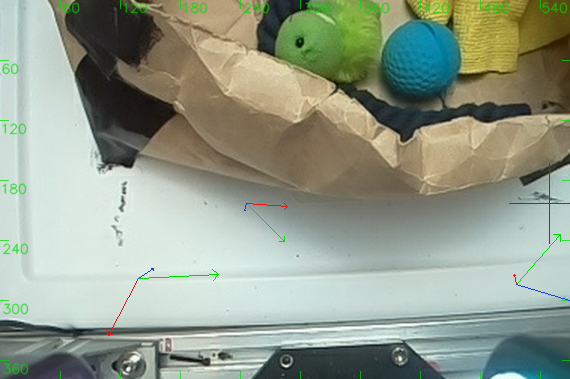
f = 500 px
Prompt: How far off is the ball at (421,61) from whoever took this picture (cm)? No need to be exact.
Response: 25

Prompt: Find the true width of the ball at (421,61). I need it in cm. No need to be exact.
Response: 4

